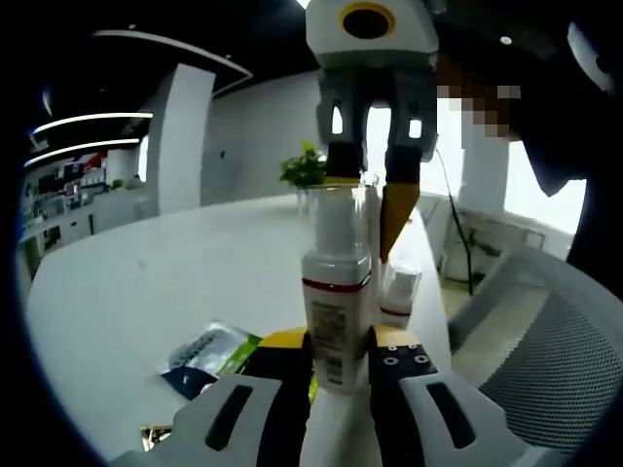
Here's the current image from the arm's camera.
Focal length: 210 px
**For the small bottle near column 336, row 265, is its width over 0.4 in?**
yes

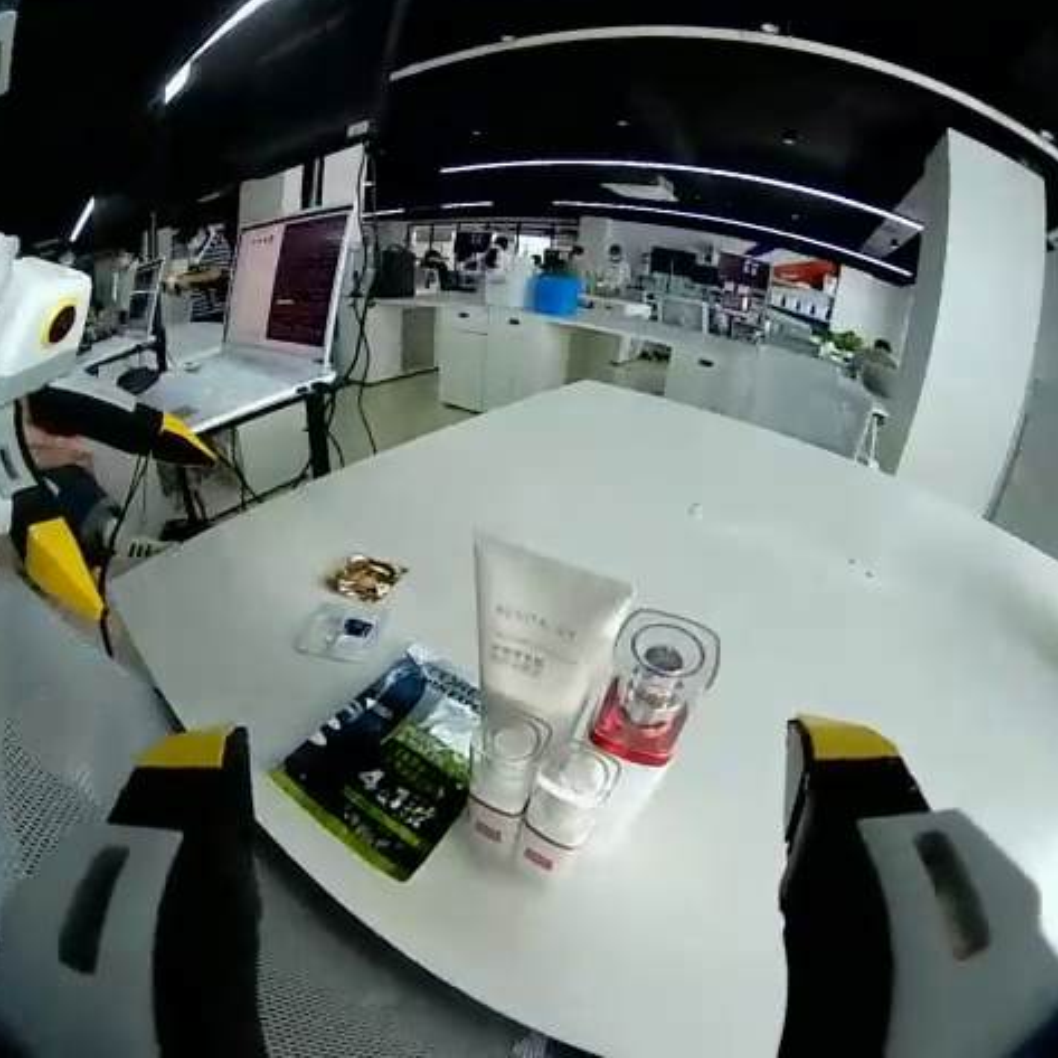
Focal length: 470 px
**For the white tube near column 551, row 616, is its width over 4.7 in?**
no

